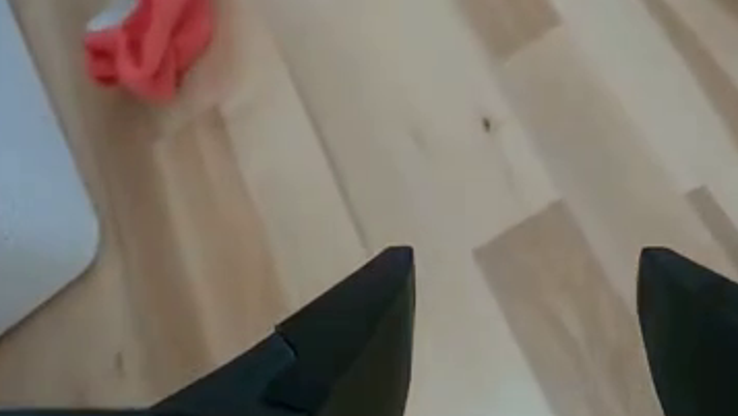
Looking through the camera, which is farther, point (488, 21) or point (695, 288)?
point (488, 21)

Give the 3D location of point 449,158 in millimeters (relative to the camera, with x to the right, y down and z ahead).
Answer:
(38, -23, 307)

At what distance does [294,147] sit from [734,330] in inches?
11.35

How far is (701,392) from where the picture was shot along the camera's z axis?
0.08 meters

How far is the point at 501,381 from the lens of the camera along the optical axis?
0.889 ft

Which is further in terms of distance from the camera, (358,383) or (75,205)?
(75,205)

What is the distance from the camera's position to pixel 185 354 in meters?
0.34

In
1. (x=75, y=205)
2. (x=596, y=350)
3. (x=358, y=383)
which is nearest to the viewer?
(x=358, y=383)

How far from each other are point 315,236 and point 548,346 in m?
0.12

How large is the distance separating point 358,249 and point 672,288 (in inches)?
9.17

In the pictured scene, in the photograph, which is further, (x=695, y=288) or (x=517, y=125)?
(x=517, y=125)

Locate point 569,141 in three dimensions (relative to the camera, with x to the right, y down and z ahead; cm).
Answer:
(8.8, -2.9, 28.4)

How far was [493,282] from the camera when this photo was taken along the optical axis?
0.28m

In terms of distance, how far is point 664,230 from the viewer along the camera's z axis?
0.26 meters

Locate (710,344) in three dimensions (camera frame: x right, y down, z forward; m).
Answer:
(0.041, 0.017, 0.077)

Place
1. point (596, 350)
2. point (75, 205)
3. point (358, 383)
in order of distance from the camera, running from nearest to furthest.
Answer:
point (358, 383), point (596, 350), point (75, 205)

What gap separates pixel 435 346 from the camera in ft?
0.94

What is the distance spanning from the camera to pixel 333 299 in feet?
0.28

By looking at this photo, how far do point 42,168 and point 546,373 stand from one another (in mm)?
268

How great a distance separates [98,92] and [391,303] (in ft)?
1.23

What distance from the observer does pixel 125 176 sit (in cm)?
38.6

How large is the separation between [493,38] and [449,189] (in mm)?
77

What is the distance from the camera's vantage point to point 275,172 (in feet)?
1.13
